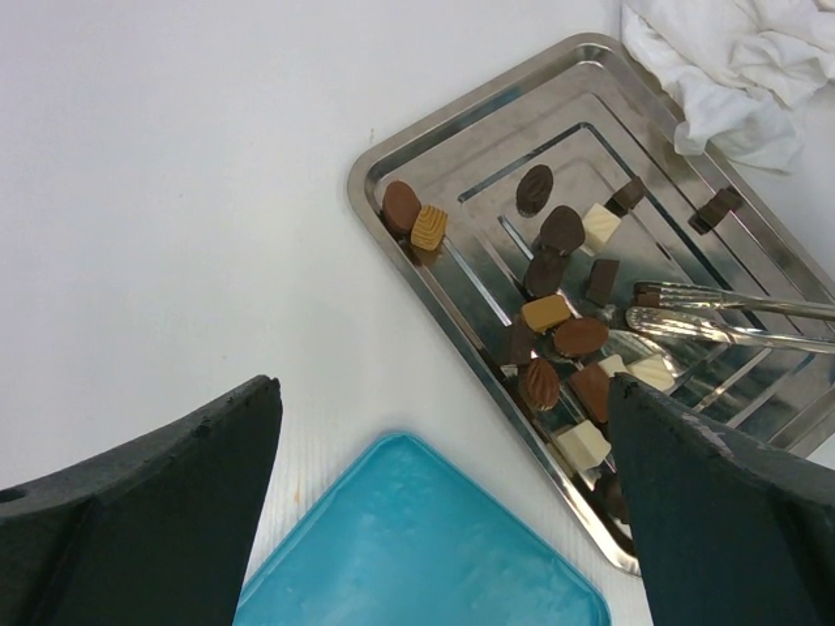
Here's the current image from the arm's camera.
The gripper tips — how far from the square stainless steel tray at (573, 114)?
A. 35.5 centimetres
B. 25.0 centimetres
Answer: A
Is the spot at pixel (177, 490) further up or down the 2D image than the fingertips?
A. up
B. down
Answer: B
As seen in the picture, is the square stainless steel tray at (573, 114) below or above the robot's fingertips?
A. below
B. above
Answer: B
